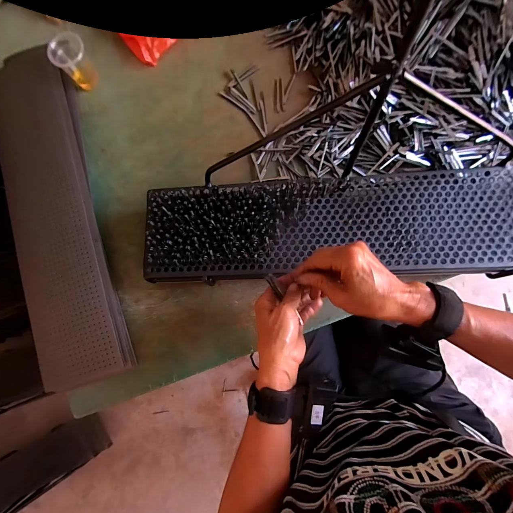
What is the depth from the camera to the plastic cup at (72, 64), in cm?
51.4
